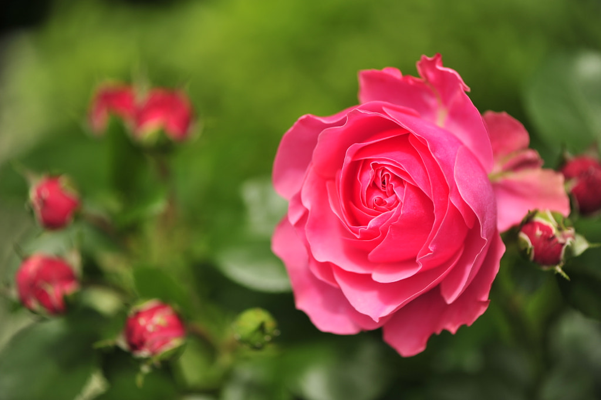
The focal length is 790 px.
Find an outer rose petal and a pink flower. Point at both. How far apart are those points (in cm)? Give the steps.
Outer rose petal: pixel (432, 101), depth: about 22.8 cm
Pink flower: pixel (390, 208), depth: about 22.2 cm
Difference across the image: about 3.3 cm
Depth difference = 22.8 - 22.2 = 0.6 cm
Distance = sqrt(difference across the image^2 + depth difference^2) = sqrt(3.3^2 + 0.6^2) = 3.4 cm
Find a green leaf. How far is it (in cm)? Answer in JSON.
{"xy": [254, 267], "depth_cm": 28.9}
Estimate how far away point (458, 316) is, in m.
0.215
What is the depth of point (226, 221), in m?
0.318
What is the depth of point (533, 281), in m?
0.242
